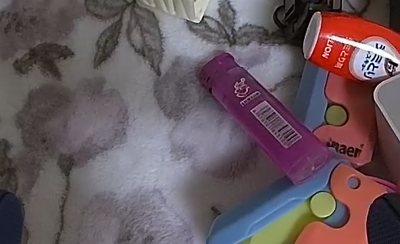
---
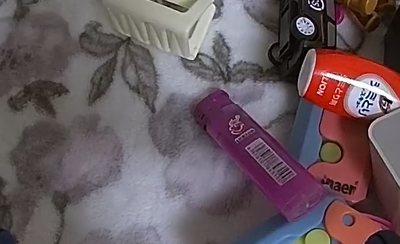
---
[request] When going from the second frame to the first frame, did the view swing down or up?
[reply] down
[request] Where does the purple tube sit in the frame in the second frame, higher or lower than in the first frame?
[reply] lower
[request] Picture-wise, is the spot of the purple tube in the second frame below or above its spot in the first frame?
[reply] below
